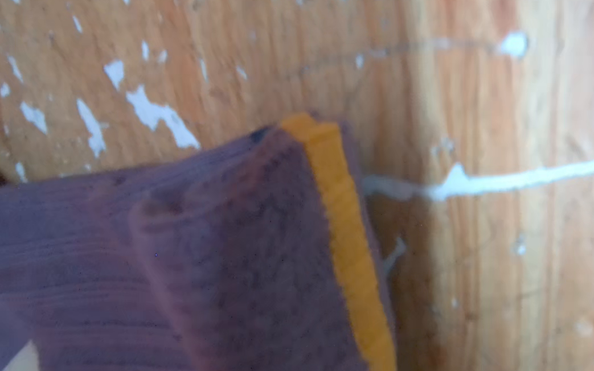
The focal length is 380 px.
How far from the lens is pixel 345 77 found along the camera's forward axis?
0.247 ft

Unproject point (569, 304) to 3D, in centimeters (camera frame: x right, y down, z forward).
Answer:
(5.2, 2.1, 6.6)

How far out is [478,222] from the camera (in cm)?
7.0

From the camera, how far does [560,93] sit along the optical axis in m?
0.059

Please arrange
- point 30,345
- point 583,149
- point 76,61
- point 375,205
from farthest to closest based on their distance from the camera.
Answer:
1. point 30,345
2. point 76,61
3. point 375,205
4. point 583,149

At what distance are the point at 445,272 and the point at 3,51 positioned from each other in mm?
129

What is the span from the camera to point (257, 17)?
0.081 metres

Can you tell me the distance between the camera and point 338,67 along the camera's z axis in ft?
0.248

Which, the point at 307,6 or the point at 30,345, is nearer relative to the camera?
the point at 307,6

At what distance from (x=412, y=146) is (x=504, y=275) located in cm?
3.0

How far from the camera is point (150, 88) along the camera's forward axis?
0.324 ft

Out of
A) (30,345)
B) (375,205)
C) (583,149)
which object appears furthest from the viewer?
(30,345)

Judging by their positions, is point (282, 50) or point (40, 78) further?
point (40, 78)

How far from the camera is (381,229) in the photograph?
0.263 ft

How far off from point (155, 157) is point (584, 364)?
0.107 m

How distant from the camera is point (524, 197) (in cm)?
6.5

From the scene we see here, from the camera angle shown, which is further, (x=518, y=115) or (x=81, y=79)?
(x=81, y=79)

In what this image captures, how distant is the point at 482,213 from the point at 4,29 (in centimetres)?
13.0

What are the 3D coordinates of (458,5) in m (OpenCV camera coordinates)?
(0.028, -0.028, 0.063)

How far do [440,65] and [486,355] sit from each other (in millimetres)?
57

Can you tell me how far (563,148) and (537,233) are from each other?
0.015 metres

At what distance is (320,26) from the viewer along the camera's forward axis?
0.075m

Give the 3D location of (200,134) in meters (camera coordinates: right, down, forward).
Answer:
(-0.022, -0.011, 0.095)
